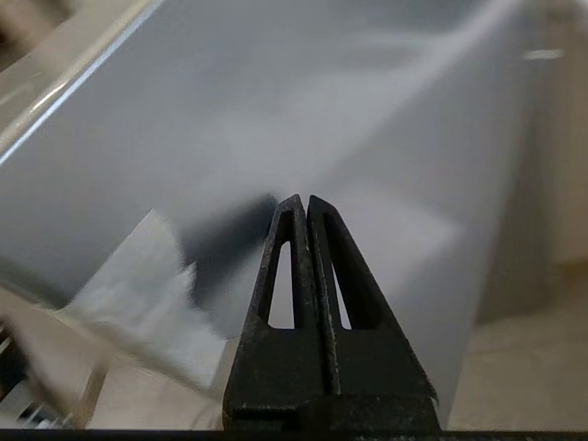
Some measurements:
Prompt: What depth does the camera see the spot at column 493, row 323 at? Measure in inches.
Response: Depth: 44.1 in.

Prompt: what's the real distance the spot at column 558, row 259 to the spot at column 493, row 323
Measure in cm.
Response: Close to 23.4 cm.

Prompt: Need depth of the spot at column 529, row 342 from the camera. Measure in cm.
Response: About 105.5 cm from the camera.

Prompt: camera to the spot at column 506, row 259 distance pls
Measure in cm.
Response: About 92.0 cm from the camera.

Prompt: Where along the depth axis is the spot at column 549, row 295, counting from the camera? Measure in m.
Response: Around 1.071 m.

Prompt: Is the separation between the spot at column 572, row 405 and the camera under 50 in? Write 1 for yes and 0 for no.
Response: 1

